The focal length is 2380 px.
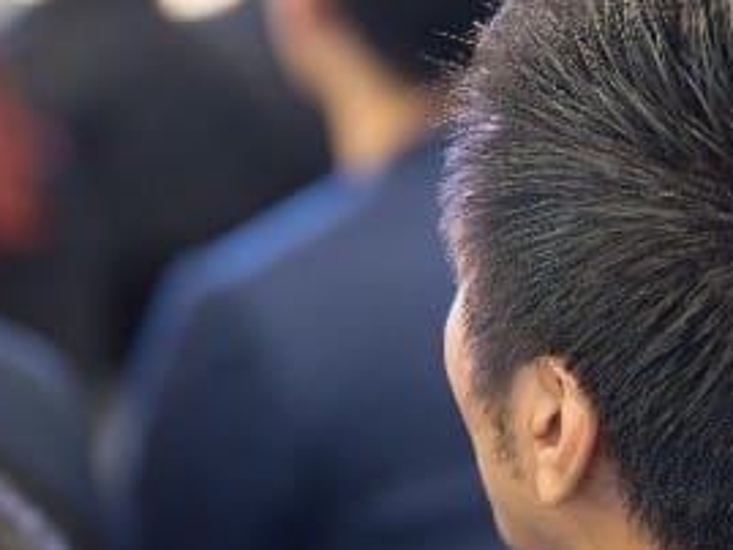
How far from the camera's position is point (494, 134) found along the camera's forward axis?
0.93 metres

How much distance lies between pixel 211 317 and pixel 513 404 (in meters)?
0.84

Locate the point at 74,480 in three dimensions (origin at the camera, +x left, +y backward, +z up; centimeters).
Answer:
(20, -166, -14)

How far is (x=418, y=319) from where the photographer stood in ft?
5.67

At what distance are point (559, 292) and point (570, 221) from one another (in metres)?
0.03

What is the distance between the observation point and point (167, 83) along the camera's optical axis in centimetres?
300

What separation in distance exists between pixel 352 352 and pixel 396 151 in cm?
22

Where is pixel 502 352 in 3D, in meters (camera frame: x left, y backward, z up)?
(-0.05, -0.93, -0.03)

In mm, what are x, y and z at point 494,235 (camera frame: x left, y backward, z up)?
(-50, -921, 15)

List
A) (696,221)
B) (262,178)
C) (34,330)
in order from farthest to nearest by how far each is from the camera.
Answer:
(262,178) > (34,330) > (696,221)

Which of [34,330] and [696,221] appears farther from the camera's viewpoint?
[34,330]

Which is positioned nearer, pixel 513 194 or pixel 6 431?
pixel 513 194

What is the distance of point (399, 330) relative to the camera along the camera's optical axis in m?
1.72

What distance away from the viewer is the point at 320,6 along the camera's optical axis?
1959 millimetres

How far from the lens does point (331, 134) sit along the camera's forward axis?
3.19m

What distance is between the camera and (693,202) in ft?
2.85

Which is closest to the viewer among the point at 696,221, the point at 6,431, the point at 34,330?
the point at 696,221

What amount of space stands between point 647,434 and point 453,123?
0.55 feet

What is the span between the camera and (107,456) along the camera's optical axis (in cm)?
284

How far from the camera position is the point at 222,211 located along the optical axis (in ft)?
10.0

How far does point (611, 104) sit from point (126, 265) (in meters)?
2.24

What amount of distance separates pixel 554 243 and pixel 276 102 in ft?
7.34

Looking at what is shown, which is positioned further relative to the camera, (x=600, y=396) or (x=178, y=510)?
(x=178, y=510)
